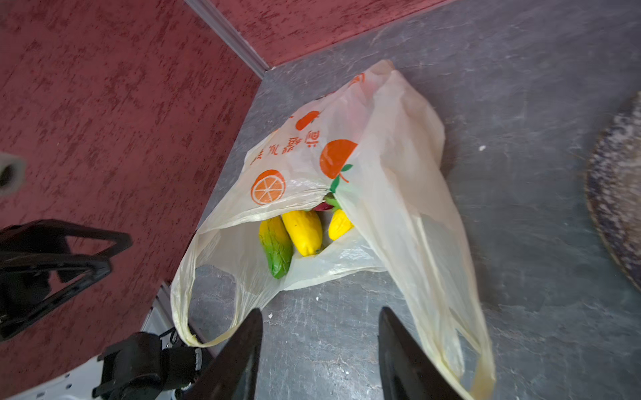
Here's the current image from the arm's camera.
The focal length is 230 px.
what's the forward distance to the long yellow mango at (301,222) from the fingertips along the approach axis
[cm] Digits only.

23.7

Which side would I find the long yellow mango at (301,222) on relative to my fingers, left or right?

left

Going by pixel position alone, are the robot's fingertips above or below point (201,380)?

above

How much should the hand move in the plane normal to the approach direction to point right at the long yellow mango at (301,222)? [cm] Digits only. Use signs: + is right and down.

-2.6, 10.6

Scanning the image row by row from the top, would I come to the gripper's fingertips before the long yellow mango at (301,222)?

no

